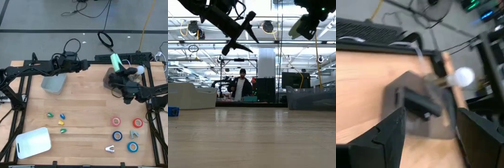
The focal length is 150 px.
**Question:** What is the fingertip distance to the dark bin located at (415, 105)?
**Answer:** about 279 mm

